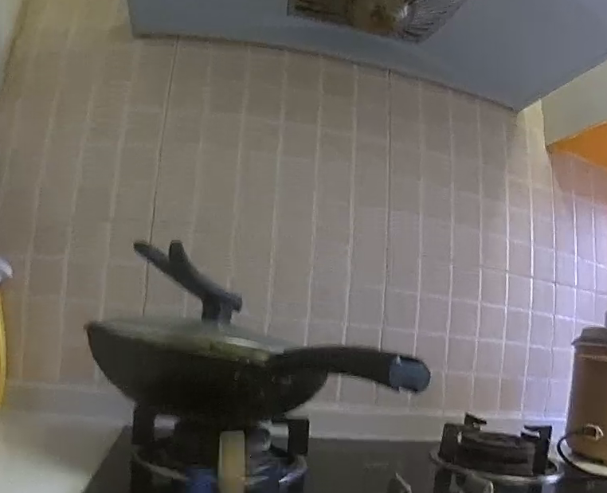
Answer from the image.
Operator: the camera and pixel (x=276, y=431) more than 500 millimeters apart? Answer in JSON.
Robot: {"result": true}
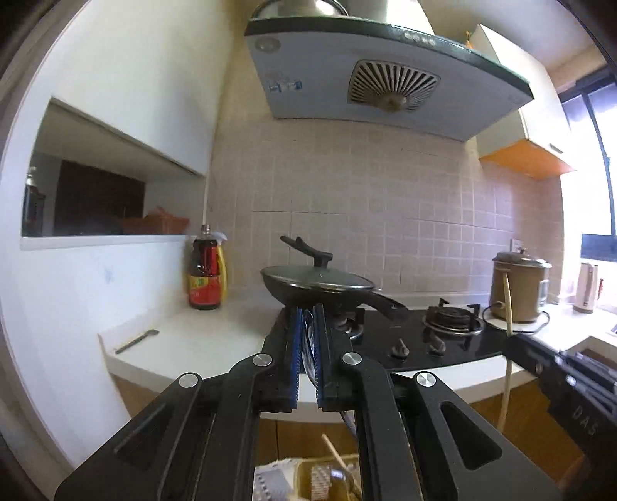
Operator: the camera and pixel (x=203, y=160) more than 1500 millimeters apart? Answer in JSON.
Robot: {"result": false}
